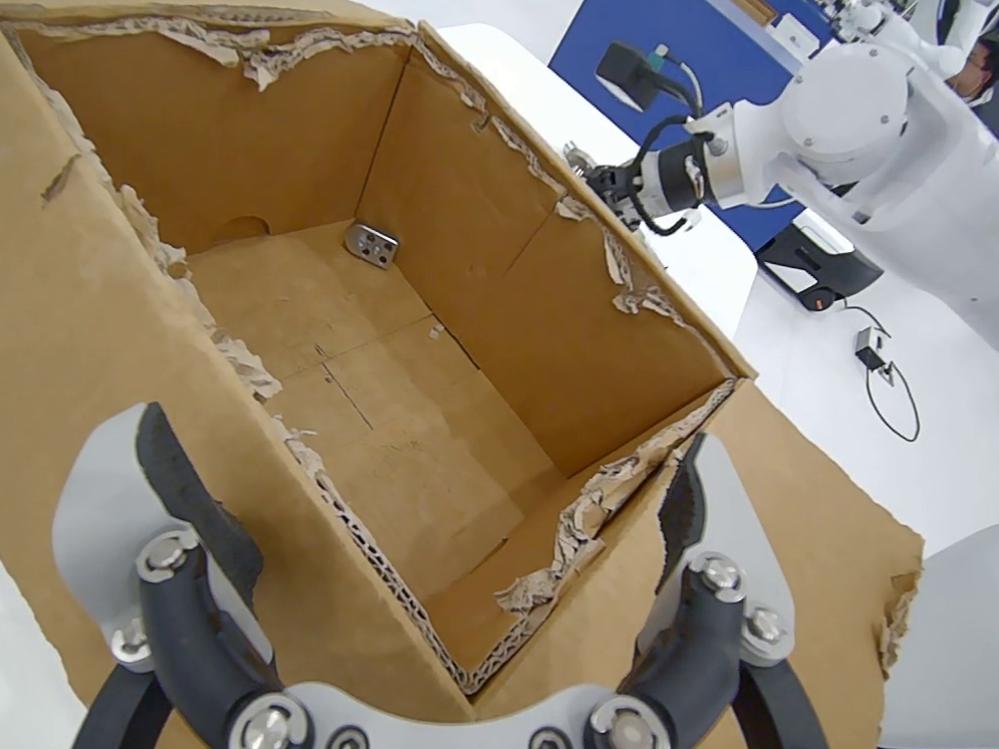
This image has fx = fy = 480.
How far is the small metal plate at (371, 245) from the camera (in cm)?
40.9
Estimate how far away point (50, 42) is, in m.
0.194
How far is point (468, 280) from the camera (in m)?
0.381
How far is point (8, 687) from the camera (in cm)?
19.4
